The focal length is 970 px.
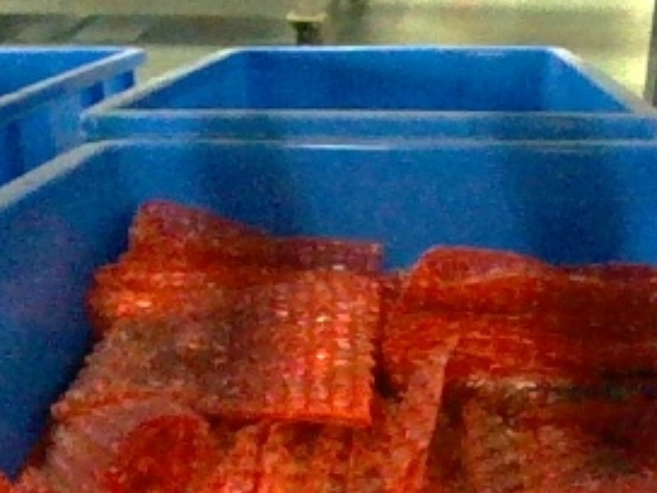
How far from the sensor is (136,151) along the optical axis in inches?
22.70

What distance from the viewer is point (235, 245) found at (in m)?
0.534

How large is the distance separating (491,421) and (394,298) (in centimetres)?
9.2

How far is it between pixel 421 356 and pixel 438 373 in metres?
0.029

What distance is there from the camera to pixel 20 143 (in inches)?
29.96

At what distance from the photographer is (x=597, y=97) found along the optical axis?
733 millimetres

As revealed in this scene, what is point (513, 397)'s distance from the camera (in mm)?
448

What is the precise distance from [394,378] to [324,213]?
0.160 metres

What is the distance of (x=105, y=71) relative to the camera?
94.6 centimetres

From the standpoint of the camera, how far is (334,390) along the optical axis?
41.7 centimetres

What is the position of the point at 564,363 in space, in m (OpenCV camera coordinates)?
(0.114, 0.056, 0.456)

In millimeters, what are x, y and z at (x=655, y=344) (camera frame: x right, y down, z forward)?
(163, 48, 465)

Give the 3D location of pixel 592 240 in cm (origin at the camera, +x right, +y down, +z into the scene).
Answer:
(15.7, -0.4, 56.6)

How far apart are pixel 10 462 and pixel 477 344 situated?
0.215m

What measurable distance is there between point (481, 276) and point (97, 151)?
0.757 ft

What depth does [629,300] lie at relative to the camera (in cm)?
47.2

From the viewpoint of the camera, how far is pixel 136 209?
550 millimetres
